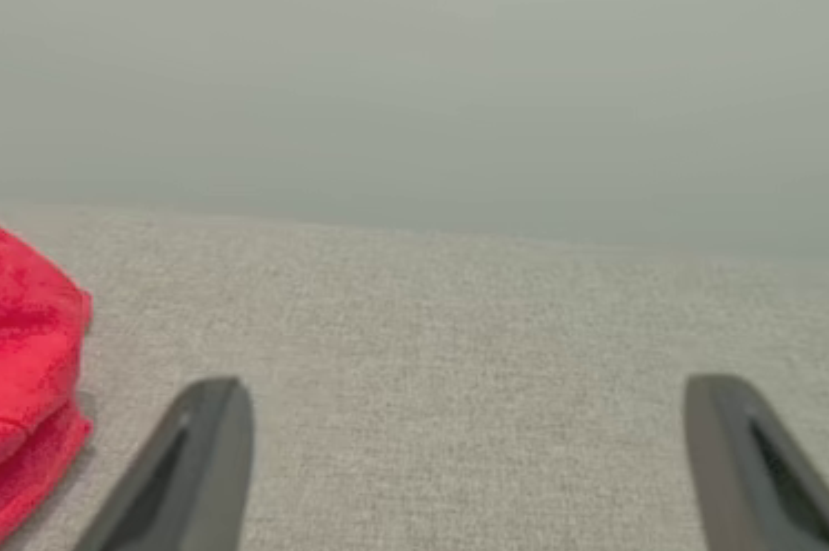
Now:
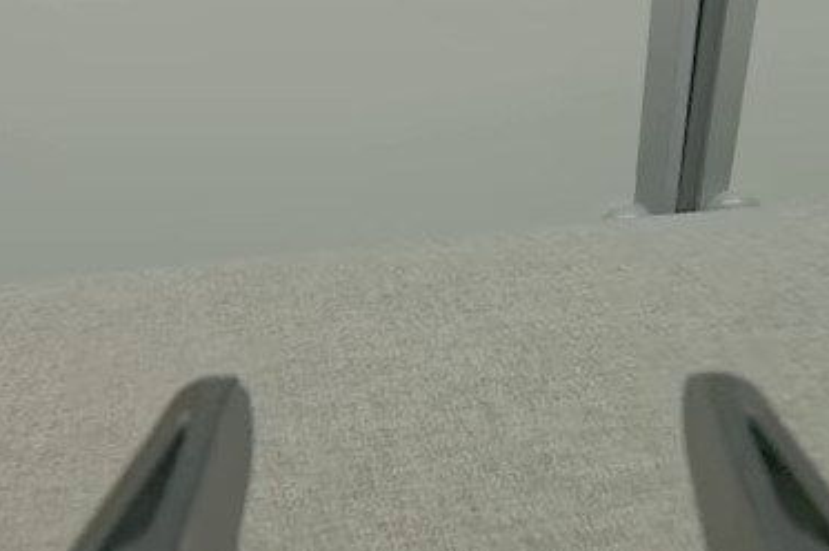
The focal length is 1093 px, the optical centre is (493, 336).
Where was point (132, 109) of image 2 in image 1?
[505, 116]
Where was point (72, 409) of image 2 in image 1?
[538, 311]
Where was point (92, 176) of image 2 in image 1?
[463, 160]
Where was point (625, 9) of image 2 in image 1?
out of view
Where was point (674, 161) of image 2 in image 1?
out of view
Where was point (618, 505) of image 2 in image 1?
out of view
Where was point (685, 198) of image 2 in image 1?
out of view
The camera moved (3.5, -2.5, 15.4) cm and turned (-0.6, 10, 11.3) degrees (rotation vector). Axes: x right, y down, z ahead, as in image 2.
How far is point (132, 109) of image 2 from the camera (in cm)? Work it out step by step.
In image 1: (505, 116)
Lens distortion: small
With the camera's turn undone = (505, 116) rotated by (0.6, -10, -11.3) degrees = (268, 121)
Parallax in x = 268 − 132 = 136 px
Pixels from centre = 268 − 493 = -225 px
Depth = (focal length × move right − pixels from centre × move ahead) / parallax = (1093 × 3.5 − (-225) × 15.4) / 136 = (3825.5 − (-3465)) / 136 = 7290.5 / 136 = 53.6 cm
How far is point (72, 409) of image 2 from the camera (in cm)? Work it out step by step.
In image 1: (538, 311)
Lens distortion: small
With the camera's turn undone = (538, 311) rotated by (0.6, -10, -11.3) degrees = (341, 310)
Parallax in x = 341 − 72 = 269 px
Pixels from centre = 341 − 493 = -152 px
Depth = (focal length × move right − pixels from centre × move ahead) / parallax = (1093 × 3.5 − (-152) × 15.4) / 269 = (3825.5 − (-2340.8)) / 269 = 6166.3 / 269 = 22.9 cm
